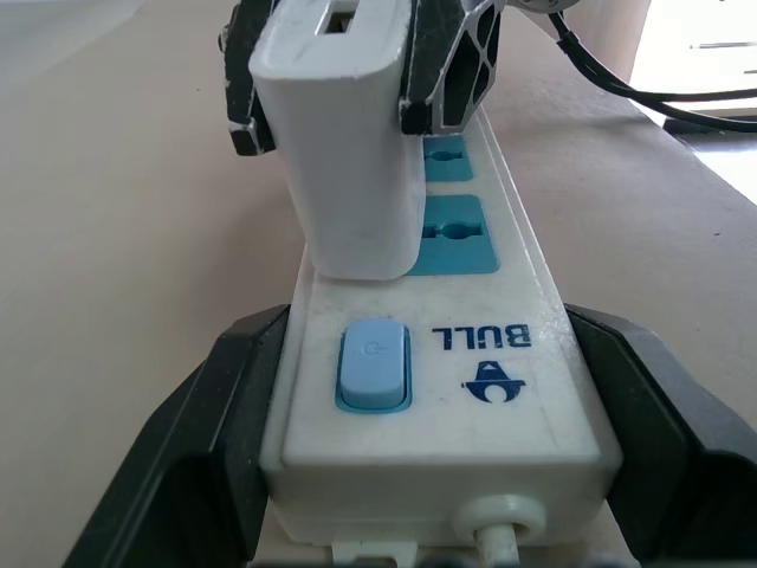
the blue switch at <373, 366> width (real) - 1.2 centimetres.
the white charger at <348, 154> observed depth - 7.4 centimetres.
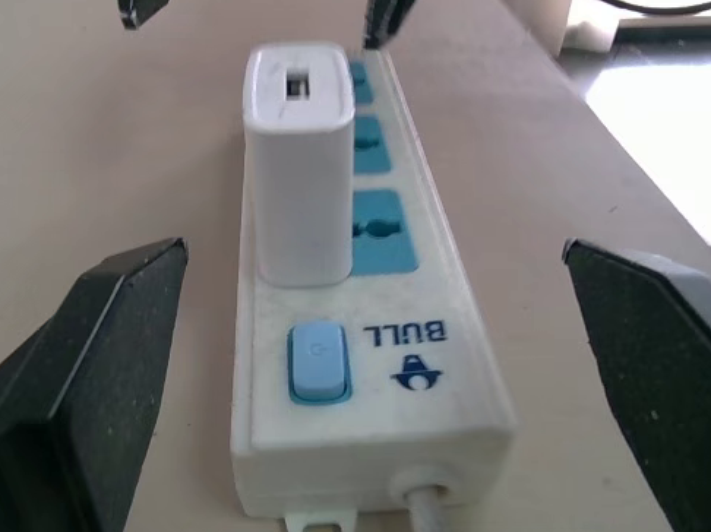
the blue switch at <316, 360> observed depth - 11.9 centimetres.
